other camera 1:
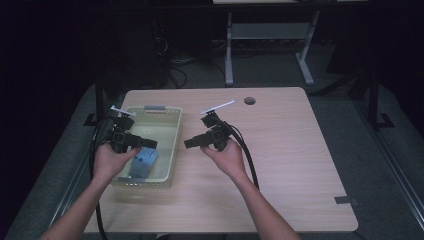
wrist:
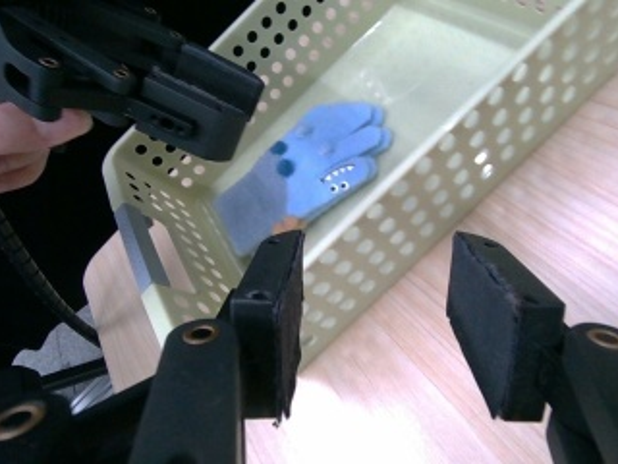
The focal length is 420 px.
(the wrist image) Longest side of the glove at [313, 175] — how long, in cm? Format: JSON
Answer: {"result_cm": 14}
